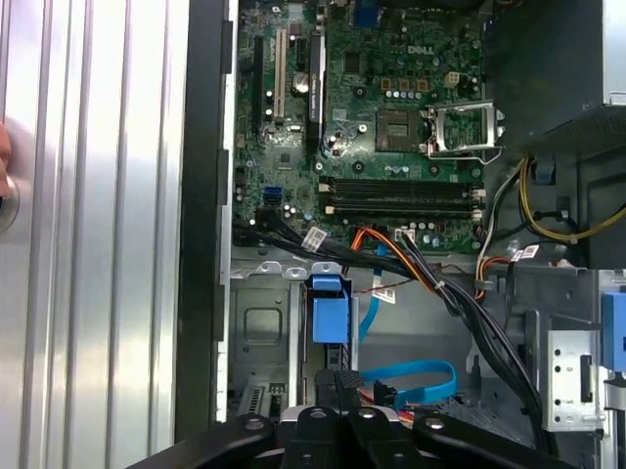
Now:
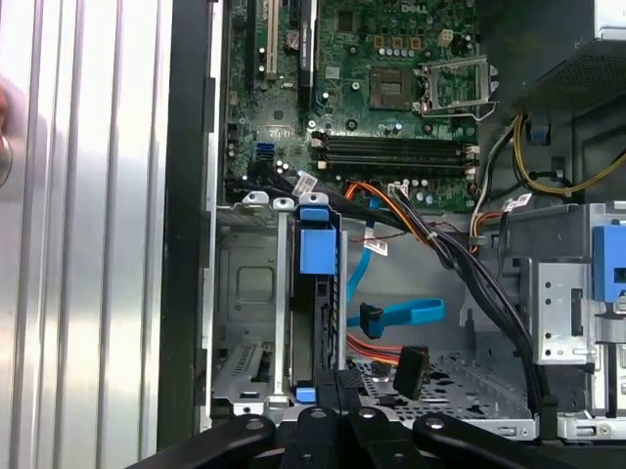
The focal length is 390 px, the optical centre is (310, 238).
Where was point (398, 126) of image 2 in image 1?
[405, 168]
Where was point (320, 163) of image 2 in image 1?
[327, 208]
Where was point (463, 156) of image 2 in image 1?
[469, 199]
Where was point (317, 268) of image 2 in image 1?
[329, 337]
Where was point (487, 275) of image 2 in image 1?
[494, 326]
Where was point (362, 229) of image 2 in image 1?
[370, 277]
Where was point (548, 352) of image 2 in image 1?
[557, 418]
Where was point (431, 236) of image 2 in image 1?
[439, 286]
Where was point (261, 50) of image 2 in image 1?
[268, 93]
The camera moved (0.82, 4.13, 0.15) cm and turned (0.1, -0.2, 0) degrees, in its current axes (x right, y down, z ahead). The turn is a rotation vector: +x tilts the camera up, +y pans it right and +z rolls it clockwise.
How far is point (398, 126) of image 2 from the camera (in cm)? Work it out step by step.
Same point in image 1: (405, 168)
Lens distortion: small
With the camera's turn undone = (405, 168) rotated by (-0.1, 0.2, 0) degrees = (406, 169)
Disparity in y = 169 - 126 = 43 px
Pixels from centre = 169 - 238 = -69 px
Depth = (focal length · move down - pixels from centre · move ahead) / disparity = (390 · 4.13 - (-69) · 0.15) / 43 = (1610.7 - (-10.35)) / 43 = 1621.05 / 43 = 37.7 cm
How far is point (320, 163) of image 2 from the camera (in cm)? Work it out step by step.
Same point in image 1: (327, 208)
Lens distortion: small
With the camera's turn undone = (327, 208) rotated by (-0.1, 0.2, 0) degrees = (328, 209)
Disparity in y = 209 - 163 = 46 px
Pixels from centre = 209 - 238 = -29 px
Depth = (focal length · move down - pixels from centre · move ahead) / disparity = (390 · 4.13 - (-29) · 0.15) / 46 = (1610.7 - (-4.35)) / 46 = 1615.05 / 46 = 35.1 cm
